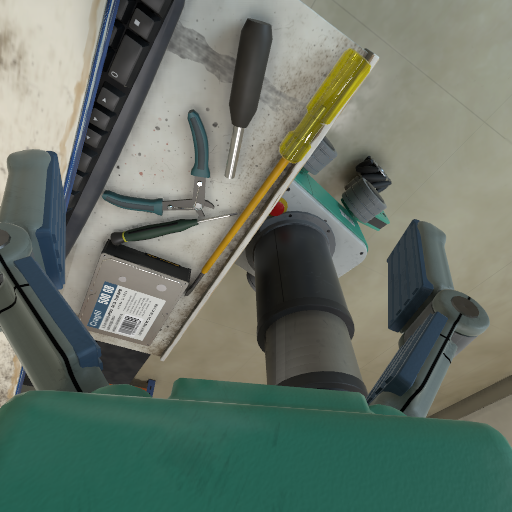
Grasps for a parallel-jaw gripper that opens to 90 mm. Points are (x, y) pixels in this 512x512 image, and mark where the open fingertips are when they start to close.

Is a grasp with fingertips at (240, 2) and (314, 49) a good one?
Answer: No

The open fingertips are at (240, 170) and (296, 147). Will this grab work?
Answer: No

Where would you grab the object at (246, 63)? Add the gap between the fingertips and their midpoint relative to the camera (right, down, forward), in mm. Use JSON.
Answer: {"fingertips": [[215, 101], [268, 113]], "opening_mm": 46, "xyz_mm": [-12, -127, 284]}

